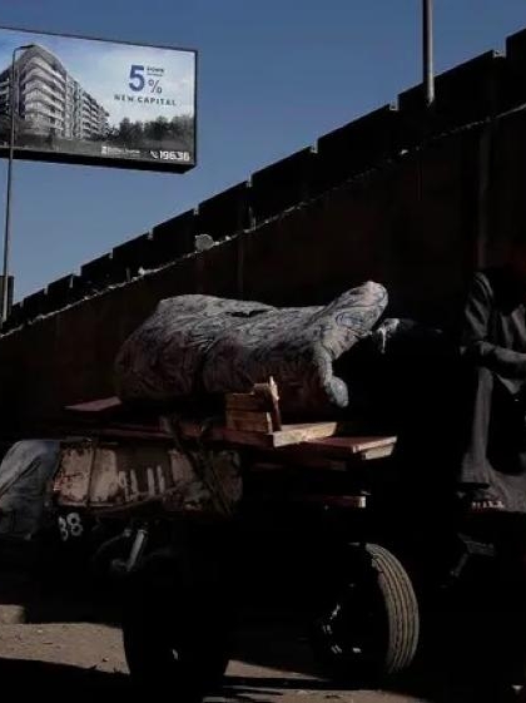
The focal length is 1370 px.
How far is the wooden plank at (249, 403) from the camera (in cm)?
687.3
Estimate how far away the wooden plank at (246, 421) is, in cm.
684.0
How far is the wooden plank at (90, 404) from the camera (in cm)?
868.8
